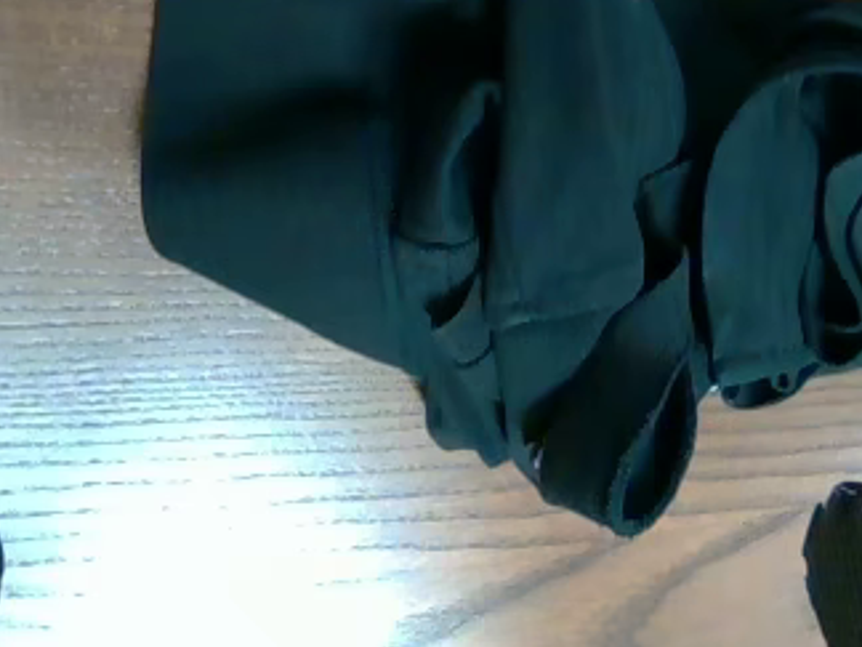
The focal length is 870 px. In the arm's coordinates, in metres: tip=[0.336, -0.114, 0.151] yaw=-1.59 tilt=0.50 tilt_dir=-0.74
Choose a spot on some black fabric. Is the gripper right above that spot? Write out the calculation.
Black fabric: at (578, 171)
Where the gripper would land: (209, 294)
Offset right in the picture ~ 0.080 m
Offset up in the picture ~ 0.037 m
Picture right, in the arm's axes = (cos(yaw), sin(yaw)) = (cos(-1.59), sin(-1.59)) = (-0.019, -1.000)
Picture up, in the arm's axes = (-sin(yaw), cos(yaw)) = (1.000, -0.019)
Move = offset right * picture right + offset up * picture up = 0.080 * (-0.019, -1.000) + 0.037 * (1.000, -0.019) = (0.035, -0.081) m
Goal = tip + move = (0.336, -0.114) + (0.035, -0.081) = (0.371, -0.195) m
Distance to move = sqrt(0.035**2 + (-0.081)**2) = 0.088 m
Lined up (within 0.02 m)? 0.088 >= 0.02, so no
